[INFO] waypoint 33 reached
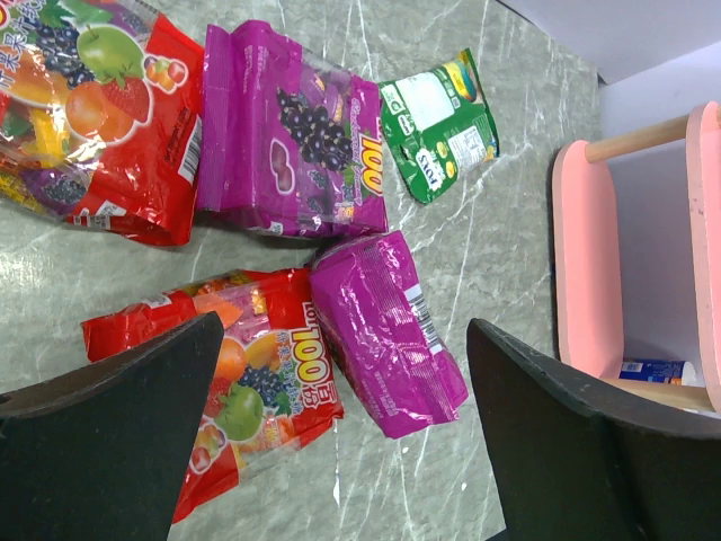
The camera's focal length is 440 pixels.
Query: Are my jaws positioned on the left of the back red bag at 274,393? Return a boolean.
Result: False
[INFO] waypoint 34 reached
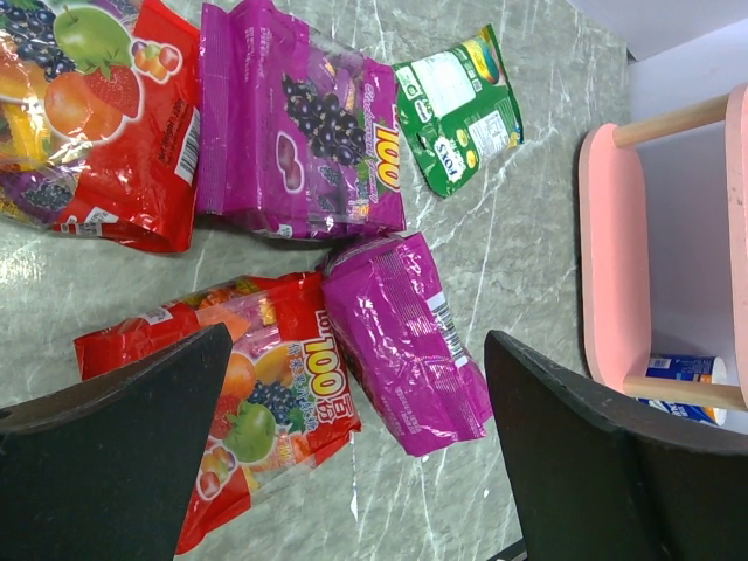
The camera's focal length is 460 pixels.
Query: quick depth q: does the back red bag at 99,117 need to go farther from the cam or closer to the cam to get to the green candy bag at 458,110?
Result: farther
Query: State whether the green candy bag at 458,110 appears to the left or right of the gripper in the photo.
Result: right
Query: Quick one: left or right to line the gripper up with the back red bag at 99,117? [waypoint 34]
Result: left
